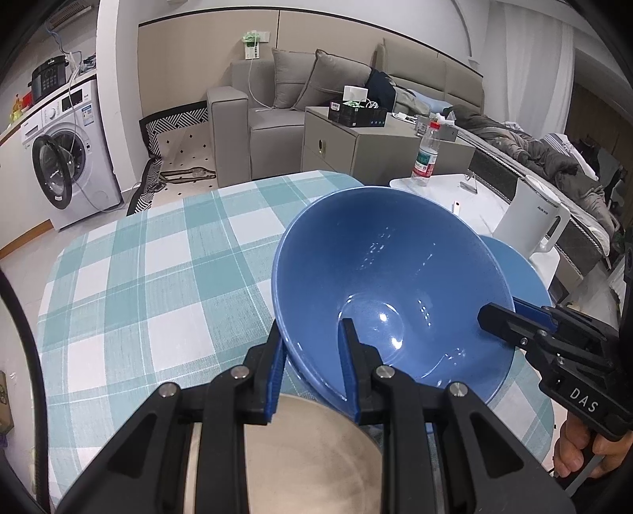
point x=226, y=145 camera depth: 105.2 cm
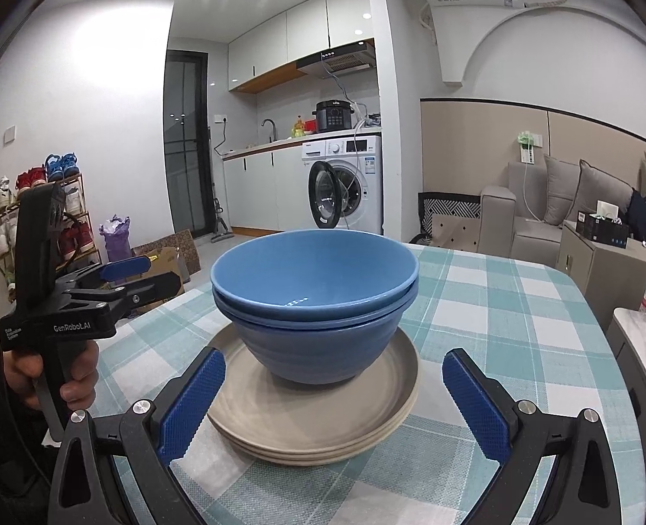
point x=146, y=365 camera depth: 25.4 cm
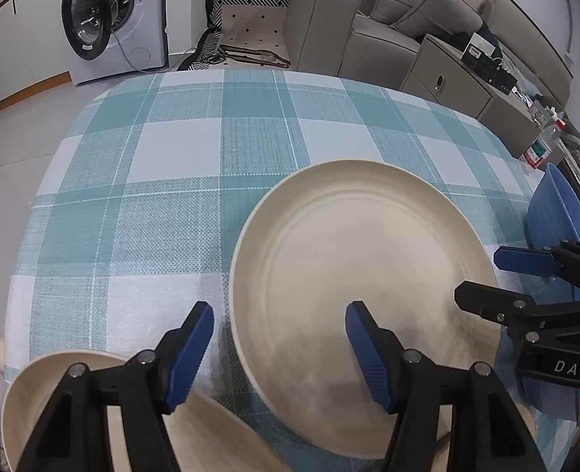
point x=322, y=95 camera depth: 26.7 cm
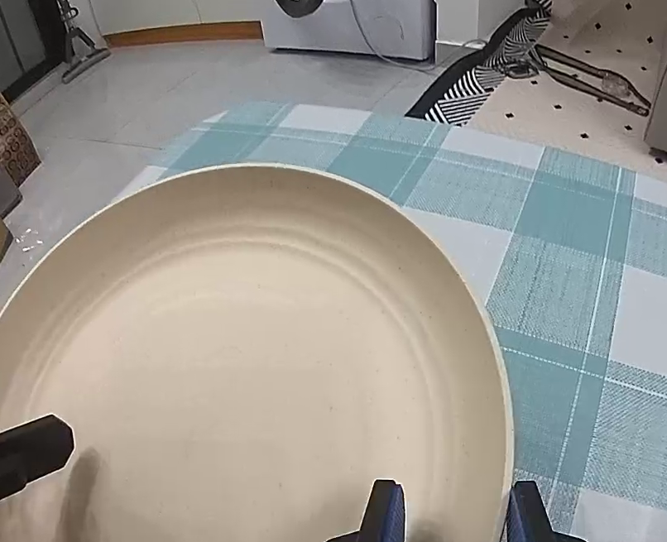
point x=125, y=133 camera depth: 154.4 cm
